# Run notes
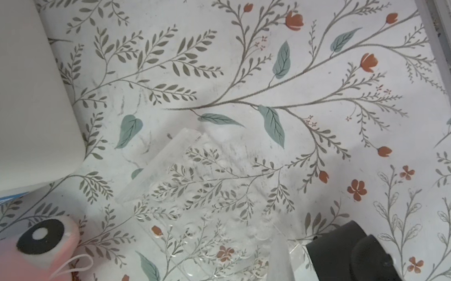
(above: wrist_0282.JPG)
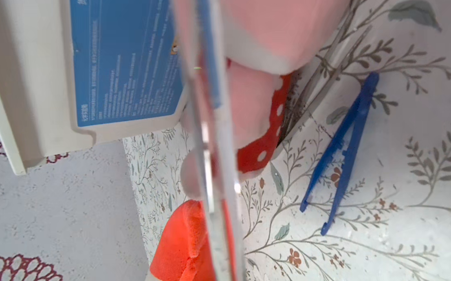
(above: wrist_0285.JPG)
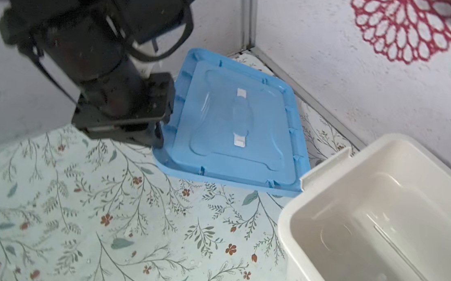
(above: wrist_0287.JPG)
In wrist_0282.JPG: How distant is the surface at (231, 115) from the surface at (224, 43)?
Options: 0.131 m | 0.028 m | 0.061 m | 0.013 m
0.061 m
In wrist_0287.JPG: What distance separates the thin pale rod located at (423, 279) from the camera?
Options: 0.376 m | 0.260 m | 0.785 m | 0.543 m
0.376 m
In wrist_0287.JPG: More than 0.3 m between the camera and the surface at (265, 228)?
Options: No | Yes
Yes
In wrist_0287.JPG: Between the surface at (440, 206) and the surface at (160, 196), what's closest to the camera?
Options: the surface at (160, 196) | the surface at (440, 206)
the surface at (440, 206)
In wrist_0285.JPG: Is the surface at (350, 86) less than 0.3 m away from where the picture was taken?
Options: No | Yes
Yes
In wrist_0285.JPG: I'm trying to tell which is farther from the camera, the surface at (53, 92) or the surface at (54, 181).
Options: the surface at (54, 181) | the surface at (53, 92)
the surface at (54, 181)
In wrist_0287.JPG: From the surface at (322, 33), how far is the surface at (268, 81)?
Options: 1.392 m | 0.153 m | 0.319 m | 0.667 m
0.153 m
